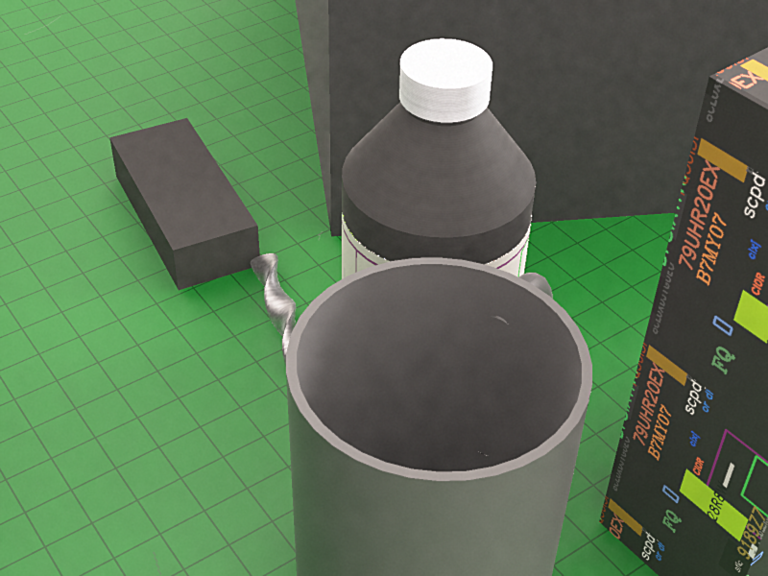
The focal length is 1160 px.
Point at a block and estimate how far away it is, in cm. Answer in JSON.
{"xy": [185, 203], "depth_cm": 52.4}
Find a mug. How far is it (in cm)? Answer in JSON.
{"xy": [434, 406], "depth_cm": 41.5}
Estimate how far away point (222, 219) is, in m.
0.516
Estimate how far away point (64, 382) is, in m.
0.474
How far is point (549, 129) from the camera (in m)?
0.520
